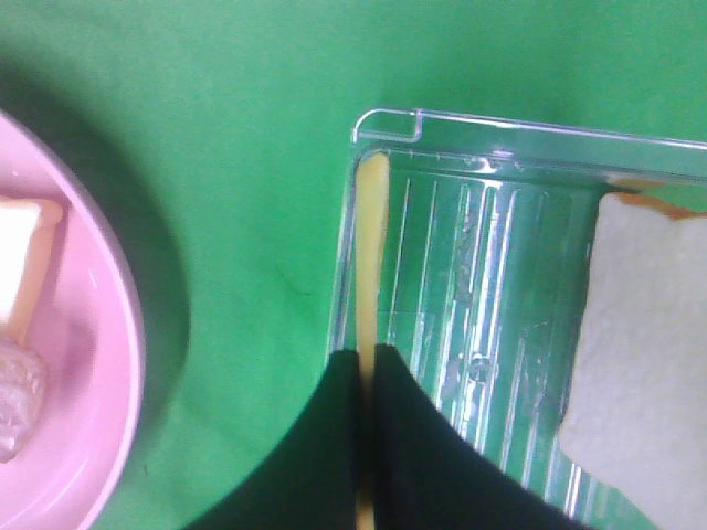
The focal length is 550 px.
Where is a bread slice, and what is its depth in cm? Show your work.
Location: (634, 424)
Opposite edges: (632, 194), (632, 501)
Apparent size = 501 - 194 = 307 px
True size ≈ 10.9 cm
Distance = focal length * true size / apparent size = 550 * 10.9 / 307 = 19.5 cm
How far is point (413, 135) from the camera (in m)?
0.18
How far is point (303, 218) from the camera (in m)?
0.22
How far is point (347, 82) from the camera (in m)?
0.21
